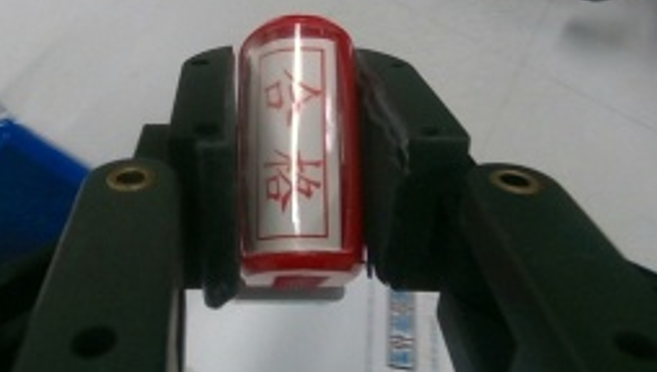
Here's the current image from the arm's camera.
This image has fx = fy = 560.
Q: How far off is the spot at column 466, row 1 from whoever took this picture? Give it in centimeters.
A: 29.9 centimeters
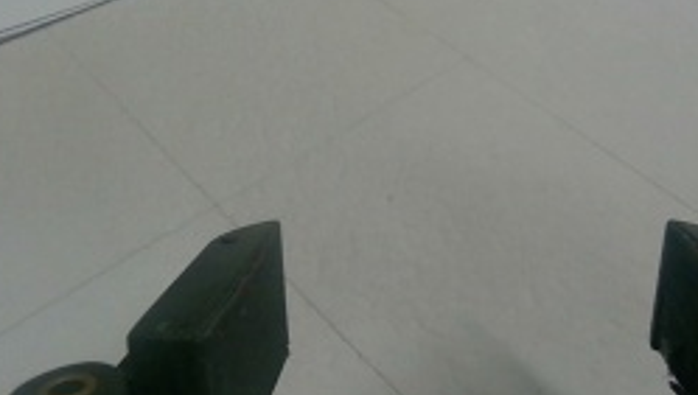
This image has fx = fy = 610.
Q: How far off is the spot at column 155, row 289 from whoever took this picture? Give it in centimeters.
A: 14.1 centimeters
